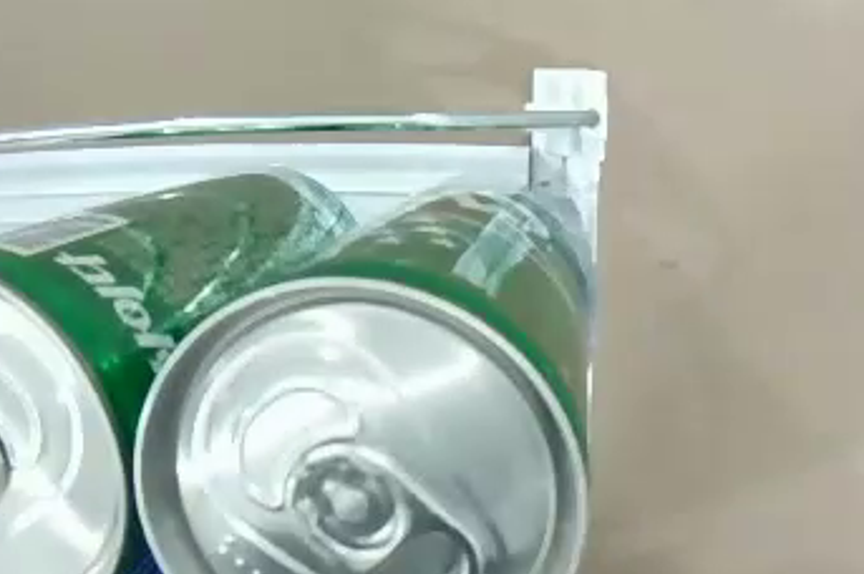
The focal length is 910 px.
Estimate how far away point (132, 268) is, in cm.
12.4
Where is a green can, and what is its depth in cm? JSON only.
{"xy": [358, 461], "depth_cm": 9.9}
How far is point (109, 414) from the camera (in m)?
0.10
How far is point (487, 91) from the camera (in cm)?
21.9
